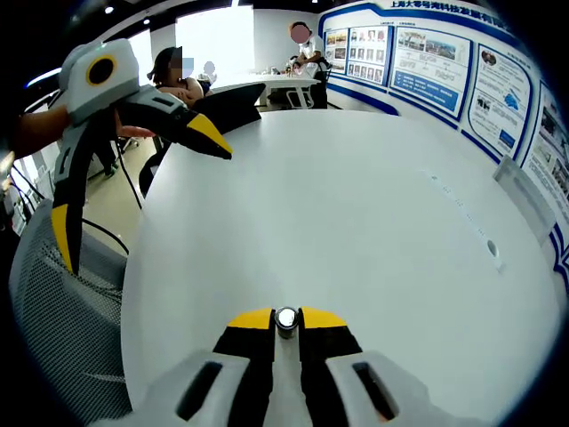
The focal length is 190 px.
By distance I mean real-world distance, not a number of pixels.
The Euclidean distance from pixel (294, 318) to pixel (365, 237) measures 0.152 meters.
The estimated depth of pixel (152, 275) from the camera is 0.175 meters.
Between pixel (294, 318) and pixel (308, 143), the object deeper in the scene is pixel (308, 143).
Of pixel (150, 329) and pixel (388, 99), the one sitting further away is pixel (388, 99).
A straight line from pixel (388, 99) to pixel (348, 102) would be 1.064 meters long.
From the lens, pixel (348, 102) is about 2.894 meters away.
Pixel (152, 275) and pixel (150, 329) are 0.068 meters apart.
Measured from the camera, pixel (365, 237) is 0.219 meters away.
